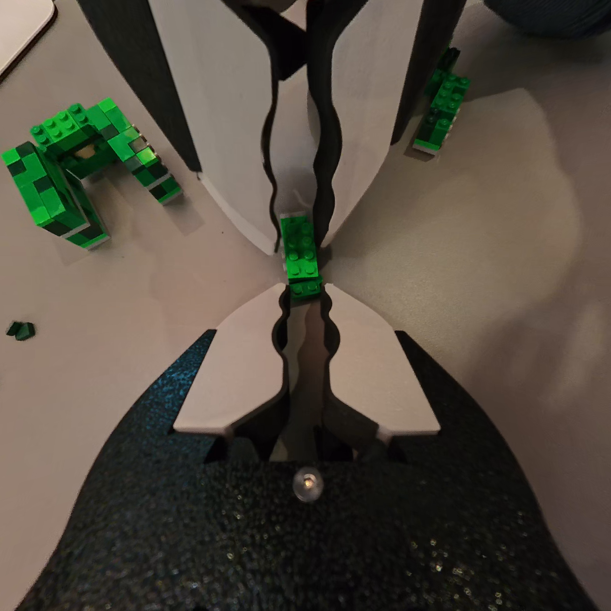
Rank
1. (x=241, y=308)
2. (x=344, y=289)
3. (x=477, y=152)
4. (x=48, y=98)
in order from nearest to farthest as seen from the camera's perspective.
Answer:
(x=241, y=308), (x=344, y=289), (x=477, y=152), (x=48, y=98)

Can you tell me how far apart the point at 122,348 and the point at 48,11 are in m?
0.314

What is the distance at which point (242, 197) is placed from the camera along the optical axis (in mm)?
96

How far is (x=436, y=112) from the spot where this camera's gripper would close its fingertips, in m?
0.135

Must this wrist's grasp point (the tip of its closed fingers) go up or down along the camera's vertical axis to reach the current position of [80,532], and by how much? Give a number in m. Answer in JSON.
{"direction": "down", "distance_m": 0.050}

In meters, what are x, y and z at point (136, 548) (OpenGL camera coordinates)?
(-0.027, -0.039, -0.042)

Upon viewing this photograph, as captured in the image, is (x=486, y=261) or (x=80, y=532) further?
(x=486, y=261)

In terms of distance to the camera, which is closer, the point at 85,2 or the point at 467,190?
the point at 85,2

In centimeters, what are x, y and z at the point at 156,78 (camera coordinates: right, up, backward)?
(-3.8, 5.8, -6.5)

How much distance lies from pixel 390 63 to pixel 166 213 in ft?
0.484

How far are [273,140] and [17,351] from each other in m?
0.202

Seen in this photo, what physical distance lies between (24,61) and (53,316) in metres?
0.233

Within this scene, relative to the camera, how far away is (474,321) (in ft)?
0.458

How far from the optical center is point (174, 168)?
0.577 feet

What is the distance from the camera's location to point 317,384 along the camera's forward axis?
0.440 feet

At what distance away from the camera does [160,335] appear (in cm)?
14.5

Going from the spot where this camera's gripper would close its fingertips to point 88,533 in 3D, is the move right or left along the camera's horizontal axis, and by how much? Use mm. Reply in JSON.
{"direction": "left", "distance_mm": 39}

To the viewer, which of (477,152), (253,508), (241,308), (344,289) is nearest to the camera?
(253,508)

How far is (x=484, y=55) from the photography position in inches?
7.57

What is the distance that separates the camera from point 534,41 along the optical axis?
194 millimetres

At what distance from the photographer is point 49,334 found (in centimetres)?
14.7

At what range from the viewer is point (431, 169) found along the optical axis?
0.168 m

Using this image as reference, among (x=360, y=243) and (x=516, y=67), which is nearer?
(x=360, y=243)

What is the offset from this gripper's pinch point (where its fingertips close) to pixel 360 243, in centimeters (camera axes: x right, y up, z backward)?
(3.3, 2.9, -1.2)

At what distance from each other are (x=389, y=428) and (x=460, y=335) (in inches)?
3.89

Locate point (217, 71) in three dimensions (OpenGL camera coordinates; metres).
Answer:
(-0.023, 0.061, -0.067)

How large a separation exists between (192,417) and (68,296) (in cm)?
14.7
